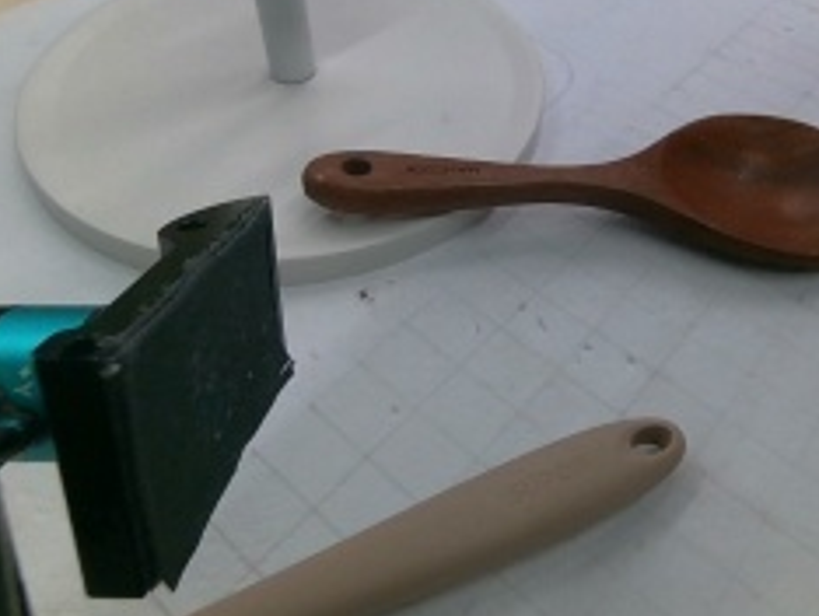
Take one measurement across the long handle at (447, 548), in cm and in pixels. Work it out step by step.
Actual size: about 2.0 cm
Edges: (425, 500), (462, 579)
Size in pixels = sqrt((462 - 425)^2 + (579 - 500)^2) = 87 px
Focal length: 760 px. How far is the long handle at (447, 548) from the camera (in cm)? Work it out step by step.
Distance from the camera = focal length * actual size / size in pixels = 760 * 2.0 / 87 = 17.5 cm
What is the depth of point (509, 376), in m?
0.23
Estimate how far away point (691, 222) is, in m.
0.26
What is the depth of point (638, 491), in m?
0.20
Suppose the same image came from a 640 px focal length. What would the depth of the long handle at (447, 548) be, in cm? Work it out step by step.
Distance from the camera = focal length * actual size / size in pixels = 640 * 2.0 / 87 = 14.7 cm
